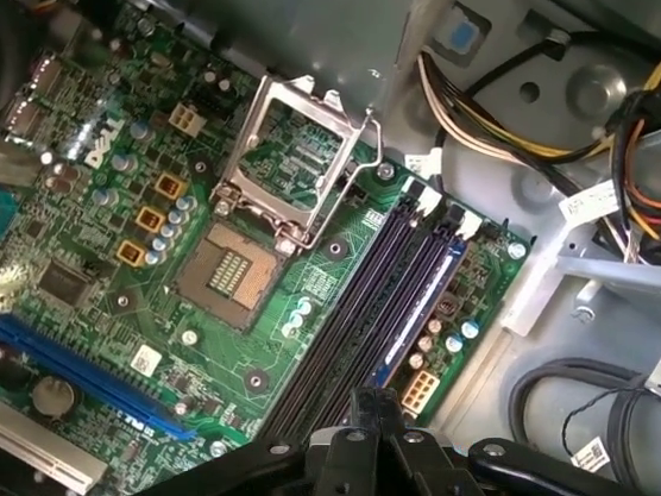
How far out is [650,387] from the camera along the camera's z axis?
17.7cm

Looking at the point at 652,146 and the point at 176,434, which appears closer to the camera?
the point at 652,146

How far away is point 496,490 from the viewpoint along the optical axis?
10.0cm

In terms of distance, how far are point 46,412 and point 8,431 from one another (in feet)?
0.053

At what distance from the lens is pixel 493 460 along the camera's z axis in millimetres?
102

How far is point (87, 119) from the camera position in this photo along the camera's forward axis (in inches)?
8.95

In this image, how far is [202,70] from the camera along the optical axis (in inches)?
8.81

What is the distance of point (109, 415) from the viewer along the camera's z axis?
0.758ft

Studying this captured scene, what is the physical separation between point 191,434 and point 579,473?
0.606 feet

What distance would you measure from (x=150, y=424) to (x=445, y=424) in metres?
0.148

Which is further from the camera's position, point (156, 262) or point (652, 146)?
point (156, 262)

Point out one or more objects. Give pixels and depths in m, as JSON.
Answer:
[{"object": "ram", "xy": [422, 290], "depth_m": 0.216}, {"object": "open CPU socket", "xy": [239, 271], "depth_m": 0.226}, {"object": "motherboard", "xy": [102, 203], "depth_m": 0.221}]

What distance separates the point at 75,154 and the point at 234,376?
0.433ft

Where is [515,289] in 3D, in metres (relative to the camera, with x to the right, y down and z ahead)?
(0.091, 0.021, 0.230)

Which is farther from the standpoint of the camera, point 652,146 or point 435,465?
point 652,146

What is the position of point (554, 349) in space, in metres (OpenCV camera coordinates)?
(0.115, 0.052, 0.236)

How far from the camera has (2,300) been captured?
0.756ft

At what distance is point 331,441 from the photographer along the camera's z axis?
0.114 meters
